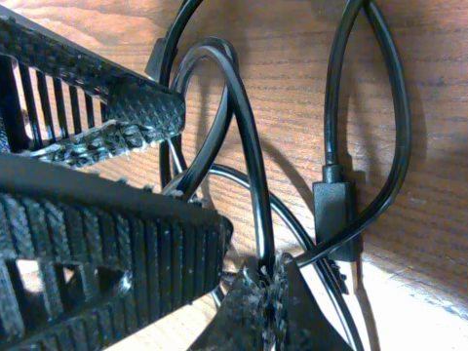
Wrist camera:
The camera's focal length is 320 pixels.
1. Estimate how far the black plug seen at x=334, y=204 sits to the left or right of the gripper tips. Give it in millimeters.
right: 24
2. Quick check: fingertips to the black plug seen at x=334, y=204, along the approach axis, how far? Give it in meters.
0.020
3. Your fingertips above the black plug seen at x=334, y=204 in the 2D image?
no
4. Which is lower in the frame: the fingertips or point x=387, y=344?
point x=387, y=344
